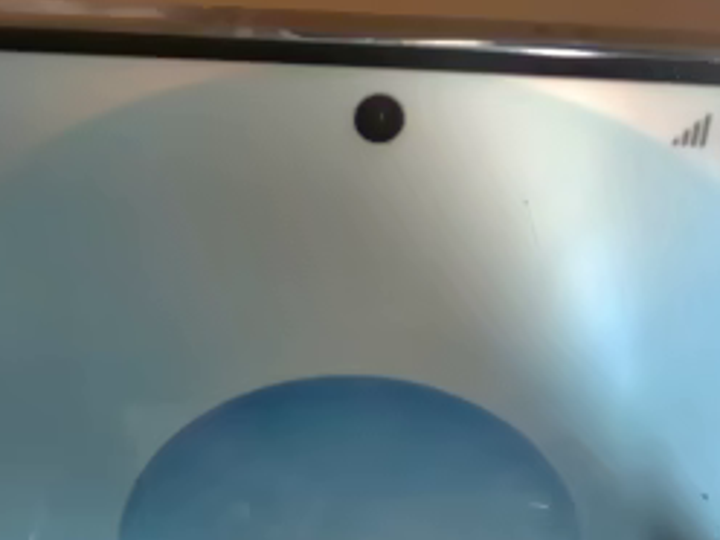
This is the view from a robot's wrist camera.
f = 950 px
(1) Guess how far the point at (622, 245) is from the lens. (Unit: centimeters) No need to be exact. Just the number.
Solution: 7
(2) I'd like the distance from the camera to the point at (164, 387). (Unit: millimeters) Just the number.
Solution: 79
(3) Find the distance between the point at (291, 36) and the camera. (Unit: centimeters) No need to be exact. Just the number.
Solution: 7
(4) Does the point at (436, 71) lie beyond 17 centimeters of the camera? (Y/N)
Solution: N
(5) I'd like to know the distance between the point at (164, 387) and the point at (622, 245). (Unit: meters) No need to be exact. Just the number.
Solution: 0.04
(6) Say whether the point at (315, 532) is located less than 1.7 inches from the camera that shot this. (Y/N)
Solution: N
